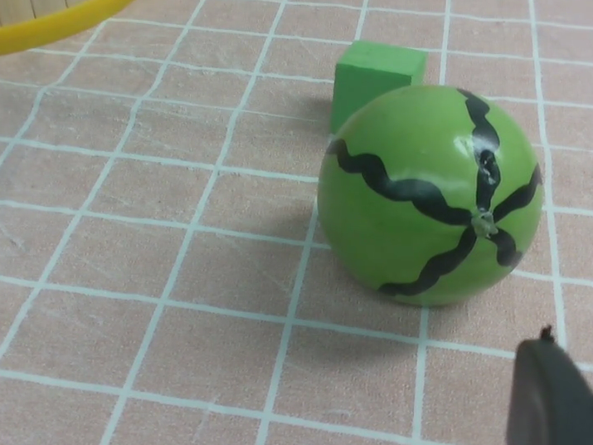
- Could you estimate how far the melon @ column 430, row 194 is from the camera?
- about 230 millimetres
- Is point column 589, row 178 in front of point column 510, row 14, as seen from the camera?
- yes
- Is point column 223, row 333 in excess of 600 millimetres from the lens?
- no
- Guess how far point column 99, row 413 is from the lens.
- about 248 millimetres
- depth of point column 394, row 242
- about 239 millimetres
